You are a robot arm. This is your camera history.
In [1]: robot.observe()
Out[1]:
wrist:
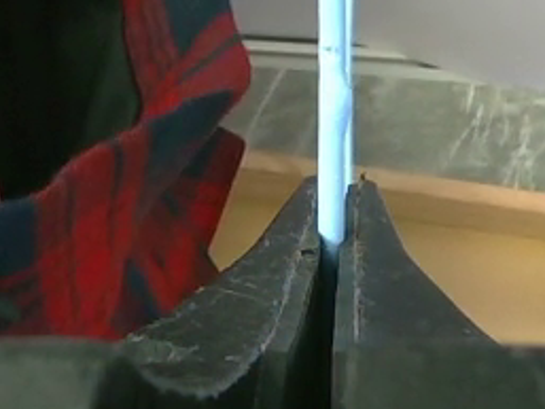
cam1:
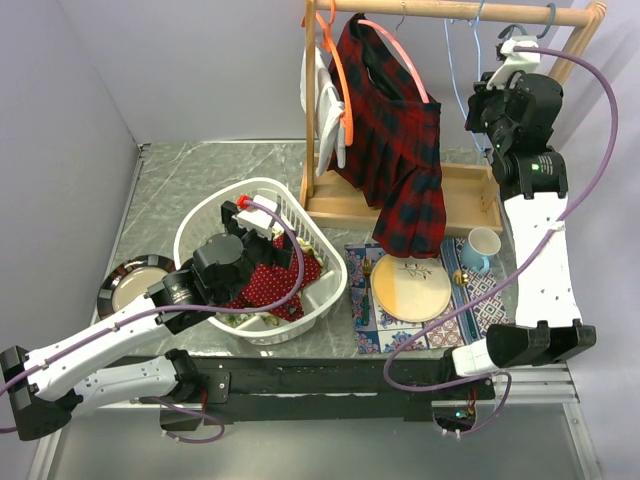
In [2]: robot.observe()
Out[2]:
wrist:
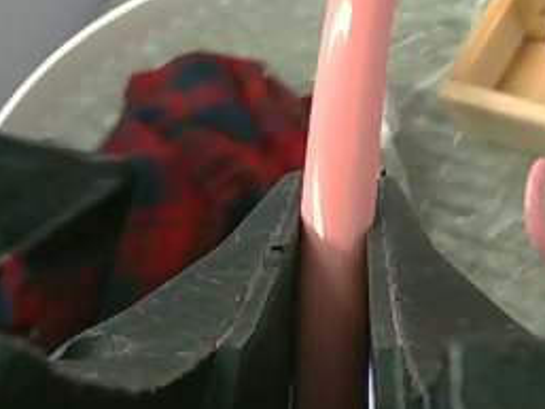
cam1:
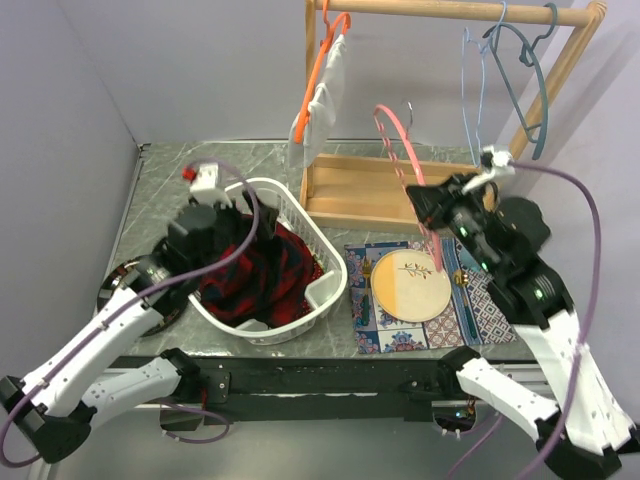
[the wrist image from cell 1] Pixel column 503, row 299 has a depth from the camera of 0.602 meters.
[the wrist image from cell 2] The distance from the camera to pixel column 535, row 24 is 0.624 meters.
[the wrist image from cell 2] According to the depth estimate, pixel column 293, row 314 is 0.116 meters from the camera.
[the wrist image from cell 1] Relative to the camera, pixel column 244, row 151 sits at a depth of 0.622 meters.
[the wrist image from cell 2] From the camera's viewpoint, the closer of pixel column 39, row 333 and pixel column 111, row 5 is pixel column 39, row 333.
